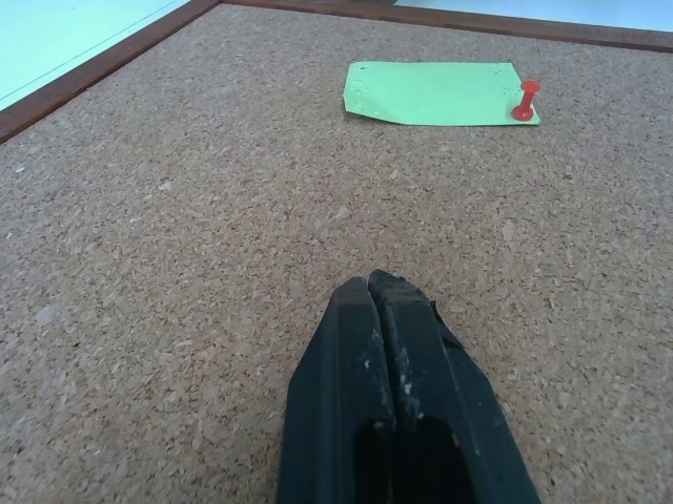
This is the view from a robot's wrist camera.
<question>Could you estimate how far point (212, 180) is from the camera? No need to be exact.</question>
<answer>I'd say 14 cm.</answer>
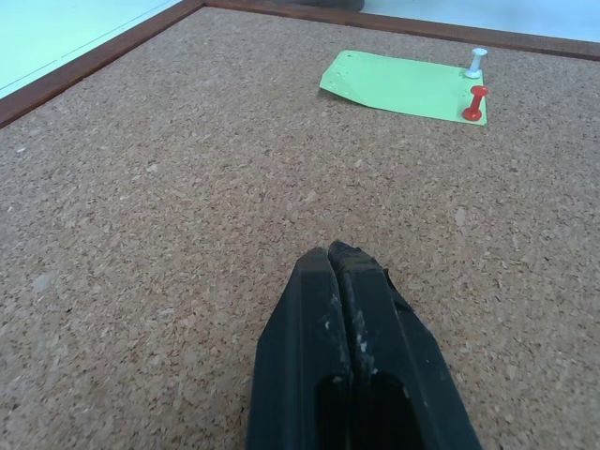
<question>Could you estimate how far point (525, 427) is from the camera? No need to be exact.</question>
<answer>I'd say 8 cm.</answer>
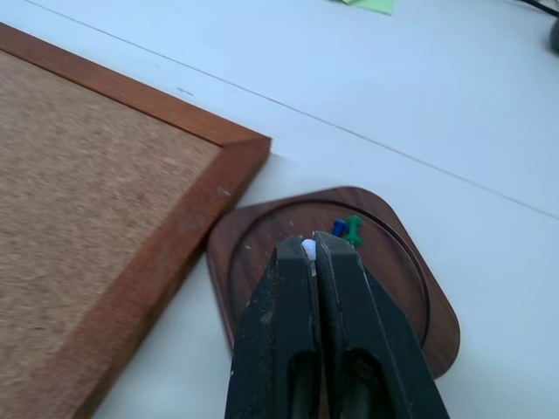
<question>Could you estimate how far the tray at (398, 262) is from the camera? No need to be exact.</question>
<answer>I'd say 15 cm.</answer>
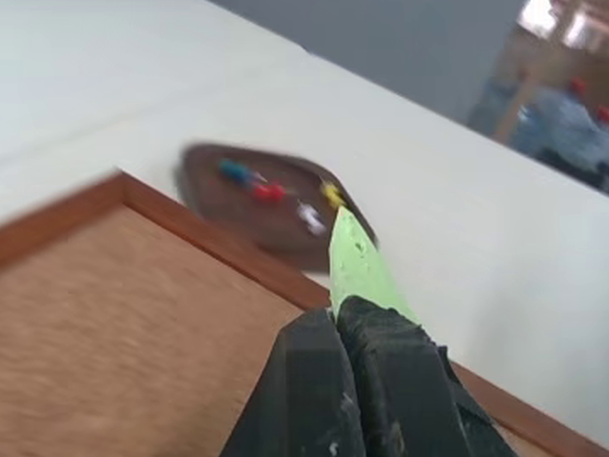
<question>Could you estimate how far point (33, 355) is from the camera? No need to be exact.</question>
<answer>I'd say 19 cm.</answer>
